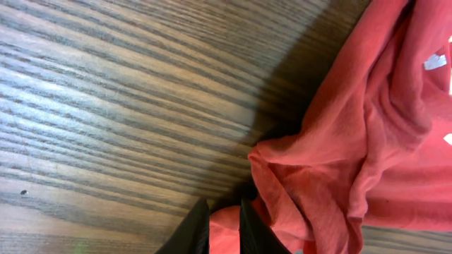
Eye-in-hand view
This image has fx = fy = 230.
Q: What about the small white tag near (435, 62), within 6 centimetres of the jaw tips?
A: No
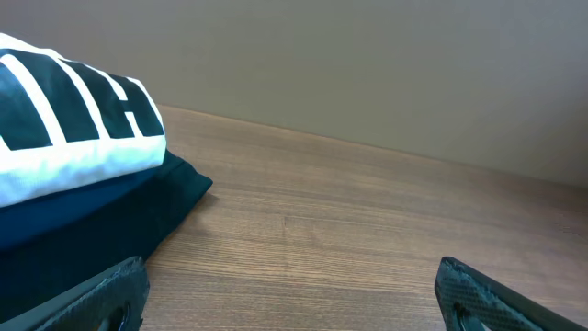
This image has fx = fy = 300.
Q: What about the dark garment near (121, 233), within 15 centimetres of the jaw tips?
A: No
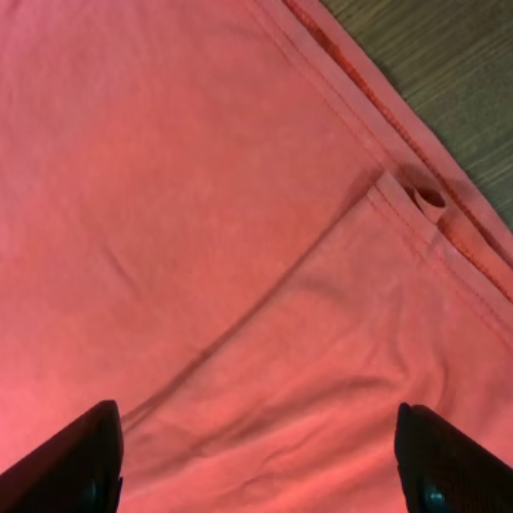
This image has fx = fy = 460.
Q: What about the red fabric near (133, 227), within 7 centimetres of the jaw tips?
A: No
